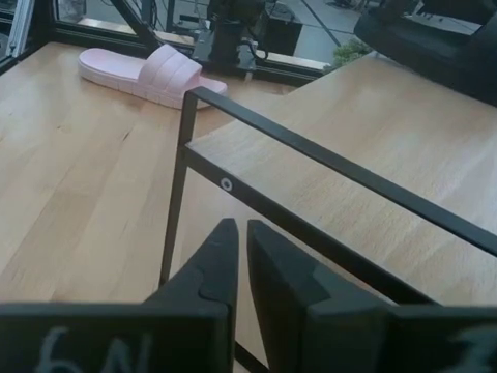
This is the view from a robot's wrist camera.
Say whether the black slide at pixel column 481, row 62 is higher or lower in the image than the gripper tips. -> higher
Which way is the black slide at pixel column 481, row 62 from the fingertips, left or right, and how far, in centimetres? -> 26.5 centimetres right
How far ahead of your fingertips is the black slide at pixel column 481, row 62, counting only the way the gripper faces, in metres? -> 0.260 metres
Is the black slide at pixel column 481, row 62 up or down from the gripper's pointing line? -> up
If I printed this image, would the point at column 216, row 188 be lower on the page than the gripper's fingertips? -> no
